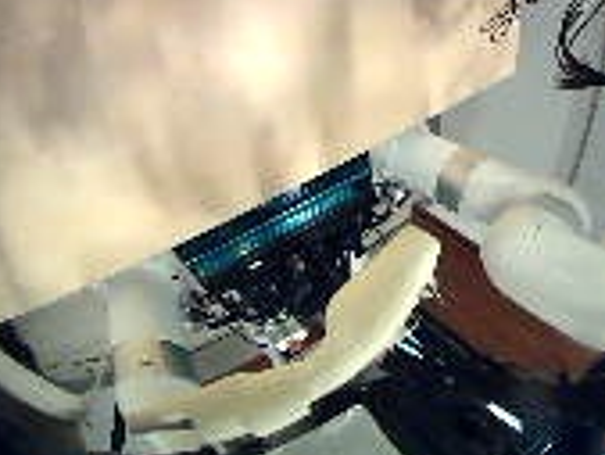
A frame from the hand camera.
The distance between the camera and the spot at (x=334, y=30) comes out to 9 in.
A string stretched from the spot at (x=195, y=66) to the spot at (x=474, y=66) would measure 18 in.
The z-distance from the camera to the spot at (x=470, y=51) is 13 in.
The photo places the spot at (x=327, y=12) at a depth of 9 in.
